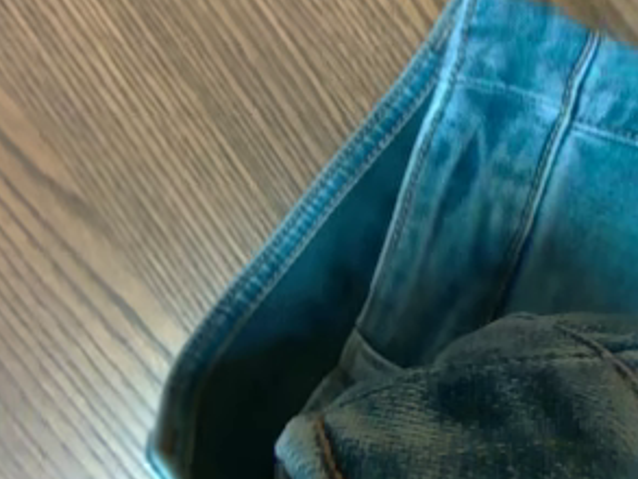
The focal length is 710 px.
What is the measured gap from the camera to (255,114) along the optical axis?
0.232m

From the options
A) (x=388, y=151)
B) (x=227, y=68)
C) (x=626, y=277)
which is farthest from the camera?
(x=227, y=68)

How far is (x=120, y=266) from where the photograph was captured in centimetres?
25.6

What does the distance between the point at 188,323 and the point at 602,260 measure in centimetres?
13.8

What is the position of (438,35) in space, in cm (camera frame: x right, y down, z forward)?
(3.5, -6.0, 20.6)

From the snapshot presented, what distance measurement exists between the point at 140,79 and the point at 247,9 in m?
0.043

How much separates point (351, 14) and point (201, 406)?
0.132 meters

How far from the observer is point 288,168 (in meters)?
0.231

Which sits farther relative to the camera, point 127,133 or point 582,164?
point 127,133

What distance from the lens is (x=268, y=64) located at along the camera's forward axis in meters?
0.228

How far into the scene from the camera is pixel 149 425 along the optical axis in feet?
0.857

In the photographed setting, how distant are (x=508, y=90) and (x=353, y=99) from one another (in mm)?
50

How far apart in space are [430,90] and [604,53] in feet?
0.167

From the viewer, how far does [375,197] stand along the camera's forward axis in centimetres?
21.1

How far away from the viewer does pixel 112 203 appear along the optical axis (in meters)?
0.254

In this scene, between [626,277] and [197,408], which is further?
[197,408]

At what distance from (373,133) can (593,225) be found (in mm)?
71

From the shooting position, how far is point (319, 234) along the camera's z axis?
221mm

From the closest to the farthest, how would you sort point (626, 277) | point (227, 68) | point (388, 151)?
1. point (626, 277)
2. point (388, 151)
3. point (227, 68)

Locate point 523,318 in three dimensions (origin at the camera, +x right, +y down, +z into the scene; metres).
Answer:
(0.058, 0.023, 0.196)

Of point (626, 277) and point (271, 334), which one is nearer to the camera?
point (626, 277)

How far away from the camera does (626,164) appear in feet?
0.610

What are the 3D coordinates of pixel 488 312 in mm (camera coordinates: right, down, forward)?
(49, 21, 202)
